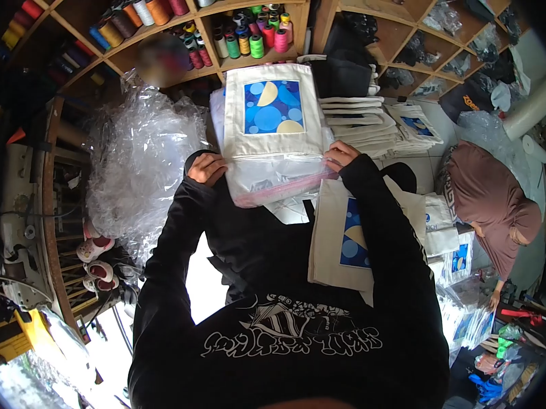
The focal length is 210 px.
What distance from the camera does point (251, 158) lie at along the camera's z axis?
1.704 feet

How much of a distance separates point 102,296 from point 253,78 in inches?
49.67

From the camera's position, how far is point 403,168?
1.636 ft

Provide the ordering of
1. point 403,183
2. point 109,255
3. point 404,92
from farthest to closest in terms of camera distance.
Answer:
point 404,92
point 109,255
point 403,183

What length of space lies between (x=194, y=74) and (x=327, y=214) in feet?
2.432

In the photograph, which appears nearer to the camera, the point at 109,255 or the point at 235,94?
the point at 235,94

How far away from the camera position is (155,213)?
0.611 meters

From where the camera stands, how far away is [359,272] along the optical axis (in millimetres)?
415

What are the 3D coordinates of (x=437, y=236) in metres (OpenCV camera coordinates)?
(0.666, 0.126, 0.645)

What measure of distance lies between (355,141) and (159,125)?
73.7 cm

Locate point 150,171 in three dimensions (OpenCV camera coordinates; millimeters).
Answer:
(-454, -124, 682)

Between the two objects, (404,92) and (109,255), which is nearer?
(109,255)

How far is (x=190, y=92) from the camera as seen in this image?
0.950 metres

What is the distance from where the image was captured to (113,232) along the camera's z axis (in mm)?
689

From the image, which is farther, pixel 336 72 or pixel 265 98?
pixel 336 72

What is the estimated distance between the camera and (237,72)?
51.5cm

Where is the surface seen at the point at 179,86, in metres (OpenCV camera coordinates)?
(-0.521, -0.675, 0.962)

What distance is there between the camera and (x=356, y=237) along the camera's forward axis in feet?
1.417

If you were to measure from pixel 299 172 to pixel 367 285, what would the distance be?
324 mm

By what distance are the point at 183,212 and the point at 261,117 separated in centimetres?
30.4

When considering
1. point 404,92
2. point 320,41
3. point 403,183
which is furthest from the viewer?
point 404,92

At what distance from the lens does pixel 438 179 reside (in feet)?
3.207

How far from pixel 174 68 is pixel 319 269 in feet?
2.868
